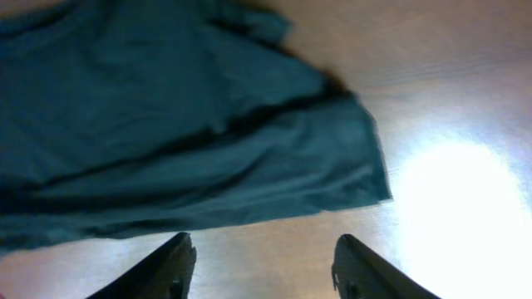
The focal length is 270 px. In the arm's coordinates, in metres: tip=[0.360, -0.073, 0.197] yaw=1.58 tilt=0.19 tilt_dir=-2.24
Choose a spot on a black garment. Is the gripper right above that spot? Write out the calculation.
Black garment: pixel (178, 131)
Spot straight below the gripper: (292, 125)
Error right in the image ≈ -0.130 m
Error up in the image ≈ -0.014 m
Image right, in the arm's axes = (cos(yaw), sin(yaw)) = (cos(1.58), sin(1.58)) = (-0.009, 1.000)
Image up, in the arm's axes = (-sin(yaw), cos(yaw)) = (-1.000, -0.009)
Move = error right × image right + error up × image up = -0.130 × (-0.009, 1.000) + (-0.014) × (-1.000, -0.009) = (0.015, -0.130) m
Goal = tip + move = (0.360, -0.073) + (0.015, -0.130) = (0.375, -0.203) m
Length of the move = √(0.015² + (-0.130)²) = 0.131 m
Lined up (within 0.02 m)? 0.131 ≥ 0.02, so no
